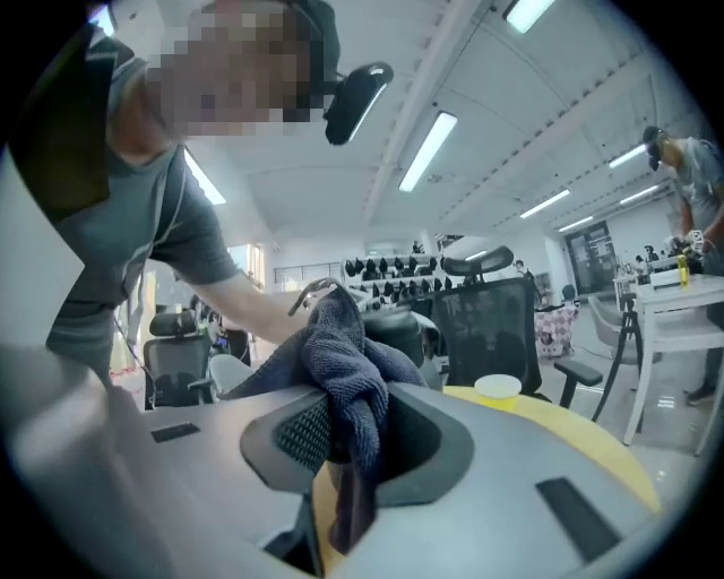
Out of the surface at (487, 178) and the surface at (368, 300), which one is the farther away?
Looks like the surface at (487, 178).
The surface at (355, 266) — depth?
Around 2.75 m.
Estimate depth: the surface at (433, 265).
Its depth is about 3.04 m.
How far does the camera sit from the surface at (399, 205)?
Around 3.06 m.
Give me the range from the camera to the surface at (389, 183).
Around 2.44 m.
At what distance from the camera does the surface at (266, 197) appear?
Somewhere near 2.29 m.
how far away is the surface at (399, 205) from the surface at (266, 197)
About 2.40 m apart.
